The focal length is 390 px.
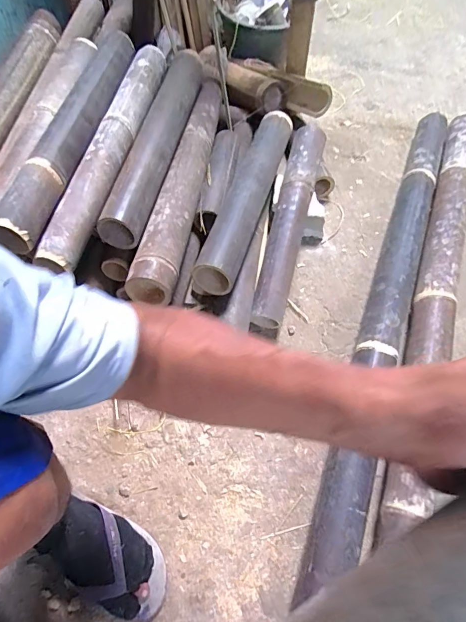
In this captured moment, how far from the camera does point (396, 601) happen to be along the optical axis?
0.17 m

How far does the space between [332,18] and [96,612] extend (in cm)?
177.5

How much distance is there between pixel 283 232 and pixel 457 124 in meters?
0.59

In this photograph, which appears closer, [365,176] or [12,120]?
[12,120]

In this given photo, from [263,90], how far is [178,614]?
1087 millimetres

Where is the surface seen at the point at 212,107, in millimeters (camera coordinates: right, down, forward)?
(-61, -449, 940)

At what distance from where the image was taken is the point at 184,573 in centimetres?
52.7

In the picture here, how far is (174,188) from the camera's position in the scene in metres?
0.77

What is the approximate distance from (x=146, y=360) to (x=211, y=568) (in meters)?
0.42

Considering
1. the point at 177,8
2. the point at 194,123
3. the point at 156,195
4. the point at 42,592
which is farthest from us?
the point at 177,8

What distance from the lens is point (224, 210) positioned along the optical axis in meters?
0.78

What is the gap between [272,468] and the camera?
24.78 inches

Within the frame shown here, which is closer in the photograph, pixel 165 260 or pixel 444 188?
pixel 165 260

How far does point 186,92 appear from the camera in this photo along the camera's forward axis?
880 millimetres

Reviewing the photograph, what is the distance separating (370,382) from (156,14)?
1.23 m

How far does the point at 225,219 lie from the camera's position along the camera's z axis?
2.461 feet

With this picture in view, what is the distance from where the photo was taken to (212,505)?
0.59 metres

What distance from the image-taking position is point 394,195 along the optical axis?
1.03 m

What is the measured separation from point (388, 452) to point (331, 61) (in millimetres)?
1423

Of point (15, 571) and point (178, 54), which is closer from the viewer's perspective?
point (15, 571)

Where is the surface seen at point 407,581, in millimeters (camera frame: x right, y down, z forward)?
(75, 122, 173)

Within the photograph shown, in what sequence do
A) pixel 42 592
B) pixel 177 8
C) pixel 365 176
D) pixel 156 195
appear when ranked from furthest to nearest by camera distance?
pixel 177 8, pixel 365 176, pixel 156 195, pixel 42 592

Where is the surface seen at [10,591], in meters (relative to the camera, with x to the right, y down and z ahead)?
(-0.324, 0.406, 0.483)
